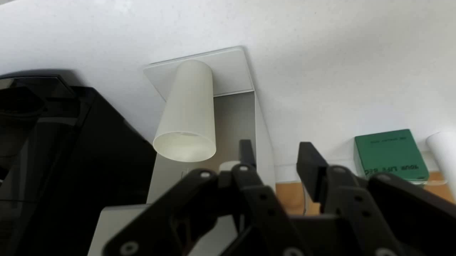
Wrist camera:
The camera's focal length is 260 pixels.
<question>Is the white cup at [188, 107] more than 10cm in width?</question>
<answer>No</answer>
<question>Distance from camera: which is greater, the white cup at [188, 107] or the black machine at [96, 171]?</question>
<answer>The black machine</answer>
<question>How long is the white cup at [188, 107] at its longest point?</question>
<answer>16.3cm</answer>
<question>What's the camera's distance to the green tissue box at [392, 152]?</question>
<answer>57.0cm</answer>
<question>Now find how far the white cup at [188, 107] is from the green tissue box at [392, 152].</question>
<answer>46.8cm</answer>
